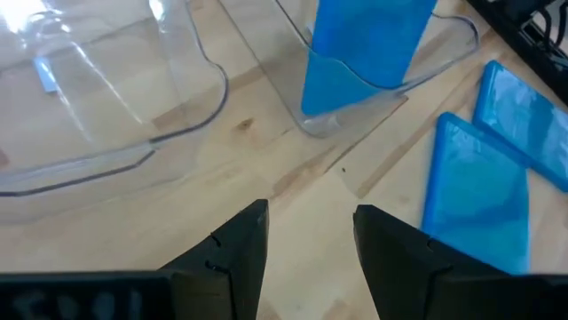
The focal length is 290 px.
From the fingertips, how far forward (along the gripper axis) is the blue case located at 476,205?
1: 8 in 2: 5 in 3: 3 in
1
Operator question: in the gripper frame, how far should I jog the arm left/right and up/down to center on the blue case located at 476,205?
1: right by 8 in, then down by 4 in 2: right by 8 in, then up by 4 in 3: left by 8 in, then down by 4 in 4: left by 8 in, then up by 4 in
1
